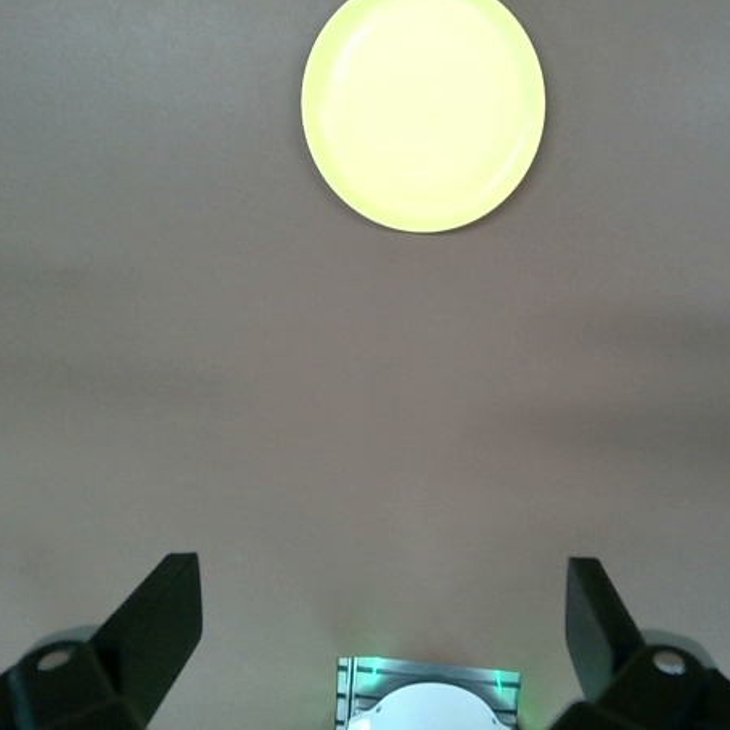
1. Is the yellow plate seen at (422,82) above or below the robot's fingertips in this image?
In the image, the yellow plate seen at (422,82) is above the robot's fingertips.
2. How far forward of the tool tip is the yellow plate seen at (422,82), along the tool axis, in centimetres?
34.3 cm along the approach axis.
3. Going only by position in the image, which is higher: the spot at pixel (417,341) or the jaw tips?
The spot at pixel (417,341) is higher in the image.
